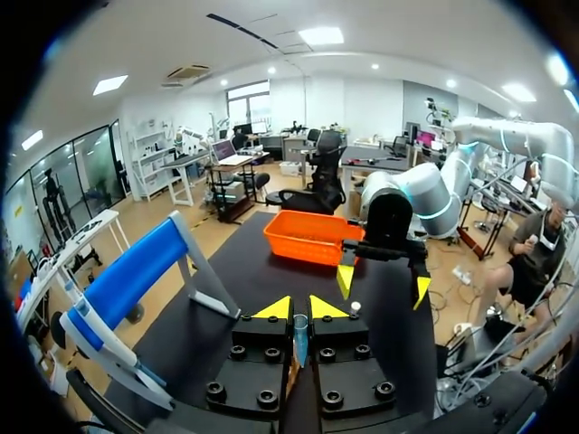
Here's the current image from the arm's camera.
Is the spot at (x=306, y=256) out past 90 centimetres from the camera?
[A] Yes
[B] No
[B]

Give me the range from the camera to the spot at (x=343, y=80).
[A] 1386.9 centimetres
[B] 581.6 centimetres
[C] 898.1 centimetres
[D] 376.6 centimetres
[D]

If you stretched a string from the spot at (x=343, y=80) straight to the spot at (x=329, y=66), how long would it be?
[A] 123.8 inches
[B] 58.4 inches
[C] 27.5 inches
[C]

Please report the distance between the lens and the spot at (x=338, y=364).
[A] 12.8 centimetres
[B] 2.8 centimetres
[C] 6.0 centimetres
[C]

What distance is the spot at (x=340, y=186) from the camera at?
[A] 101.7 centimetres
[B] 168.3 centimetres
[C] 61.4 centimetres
[B]

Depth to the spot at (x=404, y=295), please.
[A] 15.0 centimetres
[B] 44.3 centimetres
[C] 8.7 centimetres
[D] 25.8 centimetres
[B]

